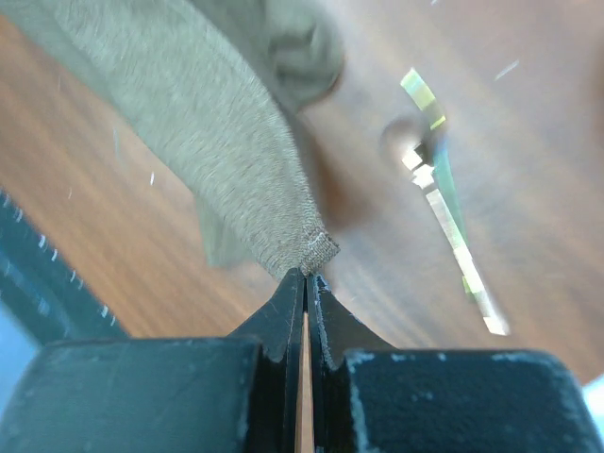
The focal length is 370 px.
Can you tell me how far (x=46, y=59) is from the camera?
40.9cm

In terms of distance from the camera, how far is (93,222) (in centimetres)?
42.8

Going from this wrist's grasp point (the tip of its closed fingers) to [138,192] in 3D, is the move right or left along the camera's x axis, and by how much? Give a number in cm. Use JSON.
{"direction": "left", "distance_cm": 18.9}

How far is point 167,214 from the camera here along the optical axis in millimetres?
407

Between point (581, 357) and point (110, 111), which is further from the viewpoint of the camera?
point (110, 111)

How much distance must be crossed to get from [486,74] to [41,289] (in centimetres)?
54.5

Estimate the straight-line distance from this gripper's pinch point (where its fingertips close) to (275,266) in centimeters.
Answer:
2.7

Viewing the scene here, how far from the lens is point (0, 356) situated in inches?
18.90

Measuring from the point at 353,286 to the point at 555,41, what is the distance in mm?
278

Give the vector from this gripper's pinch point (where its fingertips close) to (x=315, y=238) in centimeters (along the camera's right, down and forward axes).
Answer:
(0.4, -1.6, 0.1)

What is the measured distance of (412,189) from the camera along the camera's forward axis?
0.349 metres

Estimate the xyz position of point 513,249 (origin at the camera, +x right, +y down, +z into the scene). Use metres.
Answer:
(0.188, 0.016, 0.339)

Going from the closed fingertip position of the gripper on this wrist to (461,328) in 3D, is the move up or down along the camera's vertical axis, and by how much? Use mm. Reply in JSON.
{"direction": "down", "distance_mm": 76}

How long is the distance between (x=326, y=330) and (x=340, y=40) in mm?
327

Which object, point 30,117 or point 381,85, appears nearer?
point 381,85

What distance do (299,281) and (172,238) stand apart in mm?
319

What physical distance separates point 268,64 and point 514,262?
29.2 cm

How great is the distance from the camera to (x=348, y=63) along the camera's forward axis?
1.129 feet

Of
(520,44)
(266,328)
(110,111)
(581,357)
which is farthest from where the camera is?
(110,111)

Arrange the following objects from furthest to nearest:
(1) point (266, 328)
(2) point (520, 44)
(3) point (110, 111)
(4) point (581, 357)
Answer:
1. (3) point (110, 111)
2. (4) point (581, 357)
3. (2) point (520, 44)
4. (1) point (266, 328)

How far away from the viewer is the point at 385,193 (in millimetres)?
355

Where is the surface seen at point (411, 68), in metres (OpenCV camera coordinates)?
(0.092, -0.148, 0.334)

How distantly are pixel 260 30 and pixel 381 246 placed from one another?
231mm

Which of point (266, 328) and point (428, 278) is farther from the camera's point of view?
point (428, 278)

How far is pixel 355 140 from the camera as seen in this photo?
0.353 m

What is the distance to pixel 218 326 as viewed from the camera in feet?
1.360

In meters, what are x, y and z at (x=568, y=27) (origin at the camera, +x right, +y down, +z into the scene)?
(0.215, -0.170, 0.305)
